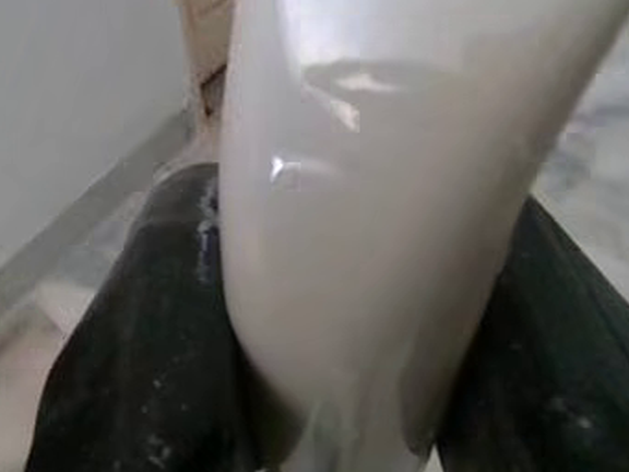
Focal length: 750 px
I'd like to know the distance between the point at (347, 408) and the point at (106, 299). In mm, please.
22 mm
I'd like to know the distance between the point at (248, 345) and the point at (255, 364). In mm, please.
2 mm
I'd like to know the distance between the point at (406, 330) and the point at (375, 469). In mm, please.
17 mm
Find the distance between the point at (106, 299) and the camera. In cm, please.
6.3 cm
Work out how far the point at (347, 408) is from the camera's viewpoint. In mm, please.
62 mm
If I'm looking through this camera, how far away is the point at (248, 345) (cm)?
6.1 cm
